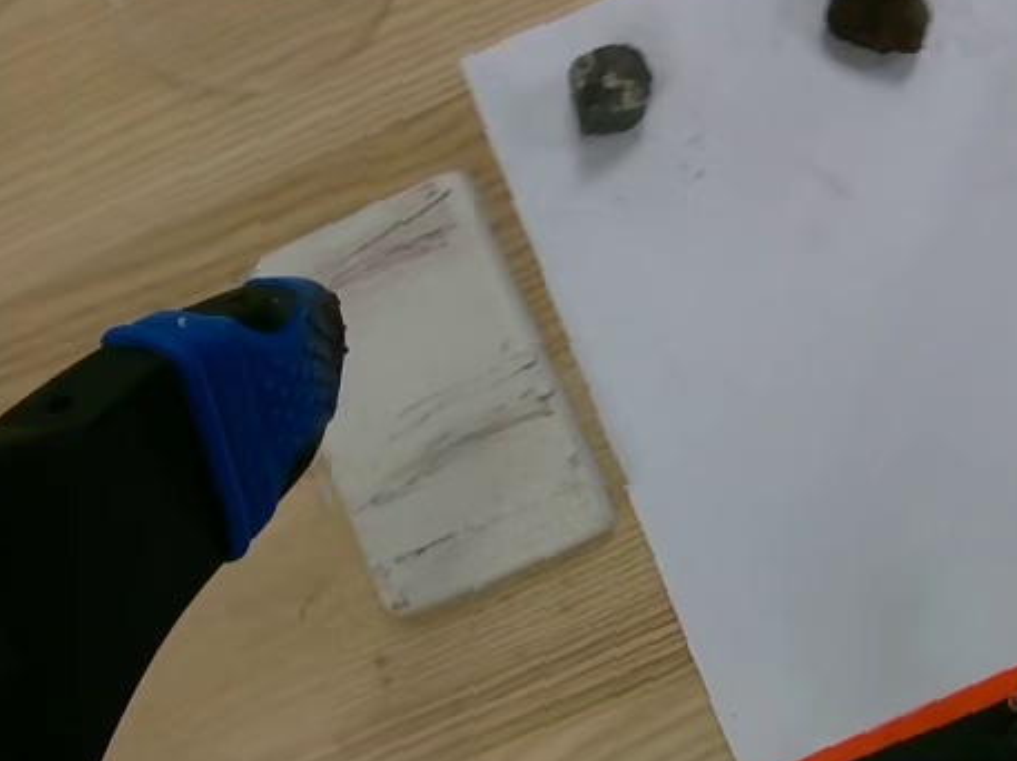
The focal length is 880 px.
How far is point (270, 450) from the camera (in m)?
0.097
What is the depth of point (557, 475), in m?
0.217
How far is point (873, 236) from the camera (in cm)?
22.8
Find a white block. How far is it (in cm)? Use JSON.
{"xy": [463, 397], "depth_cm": 22.1}
